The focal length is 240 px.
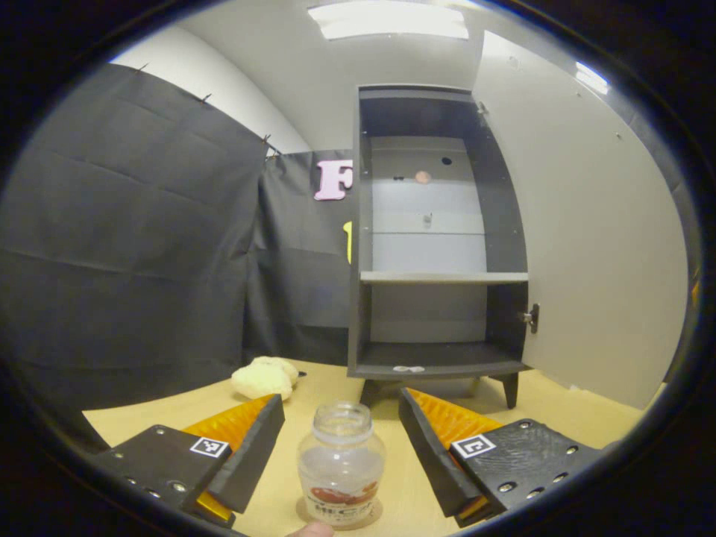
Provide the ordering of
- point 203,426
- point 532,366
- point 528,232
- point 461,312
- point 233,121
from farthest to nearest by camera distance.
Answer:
1. point 233,121
2. point 461,312
3. point 528,232
4. point 532,366
5. point 203,426

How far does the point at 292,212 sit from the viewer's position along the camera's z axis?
1180 millimetres

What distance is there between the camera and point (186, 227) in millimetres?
791

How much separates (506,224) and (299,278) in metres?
0.86

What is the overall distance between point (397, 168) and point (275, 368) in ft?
2.62

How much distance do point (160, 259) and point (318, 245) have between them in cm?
71.7

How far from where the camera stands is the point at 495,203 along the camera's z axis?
1.918 feet

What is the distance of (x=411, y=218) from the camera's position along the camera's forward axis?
2.399 ft

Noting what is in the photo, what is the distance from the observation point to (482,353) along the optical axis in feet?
1.61

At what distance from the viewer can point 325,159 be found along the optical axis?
1.32 metres

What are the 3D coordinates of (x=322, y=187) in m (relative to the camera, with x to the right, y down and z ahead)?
(-0.193, -0.518, 1.260)

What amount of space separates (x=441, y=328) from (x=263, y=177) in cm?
127.7

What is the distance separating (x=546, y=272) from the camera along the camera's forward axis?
0.34 m

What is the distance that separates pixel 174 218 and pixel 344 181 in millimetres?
900

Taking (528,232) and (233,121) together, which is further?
(233,121)

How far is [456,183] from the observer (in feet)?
2.37

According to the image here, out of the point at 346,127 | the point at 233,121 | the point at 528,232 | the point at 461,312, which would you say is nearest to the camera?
the point at 528,232

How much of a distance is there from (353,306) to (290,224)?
856mm

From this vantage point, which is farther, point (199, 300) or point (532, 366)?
point (199, 300)

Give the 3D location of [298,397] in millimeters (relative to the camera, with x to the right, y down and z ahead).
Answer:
(-140, 362, 493)

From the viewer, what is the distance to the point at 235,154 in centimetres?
105.3

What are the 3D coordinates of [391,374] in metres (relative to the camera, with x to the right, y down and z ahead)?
(0.066, 0.228, 0.408)

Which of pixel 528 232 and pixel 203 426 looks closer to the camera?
pixel 203 426
